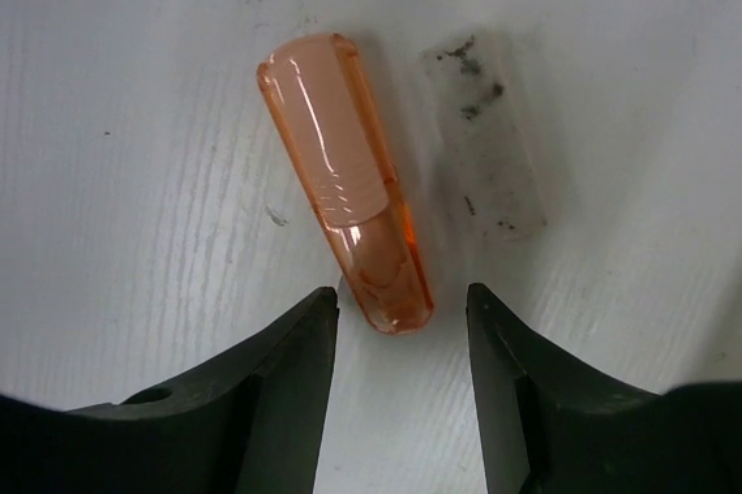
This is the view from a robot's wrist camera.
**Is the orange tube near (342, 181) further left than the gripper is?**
yes

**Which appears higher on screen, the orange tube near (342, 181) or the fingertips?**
the orange tube near (342, 181)

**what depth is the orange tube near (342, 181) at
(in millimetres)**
136 mm

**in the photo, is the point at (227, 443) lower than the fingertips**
yes

